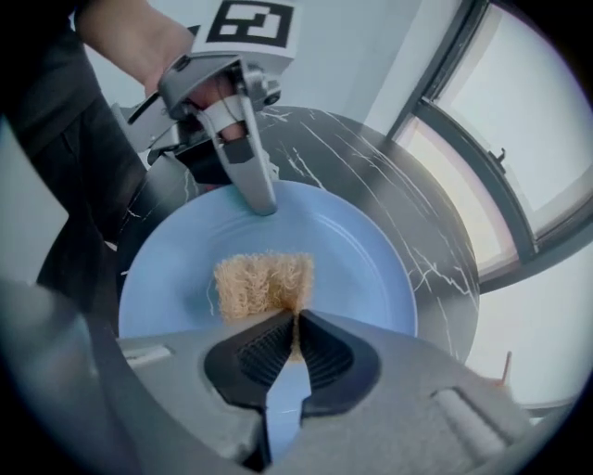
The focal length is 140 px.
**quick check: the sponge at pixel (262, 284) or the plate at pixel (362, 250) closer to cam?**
sponge

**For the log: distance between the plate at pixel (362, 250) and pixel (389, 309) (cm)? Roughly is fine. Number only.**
7

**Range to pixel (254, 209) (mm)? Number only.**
128

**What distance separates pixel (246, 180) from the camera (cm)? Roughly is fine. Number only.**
10

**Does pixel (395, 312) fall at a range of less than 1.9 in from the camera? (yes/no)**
No.

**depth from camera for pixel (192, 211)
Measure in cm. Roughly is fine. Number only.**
11

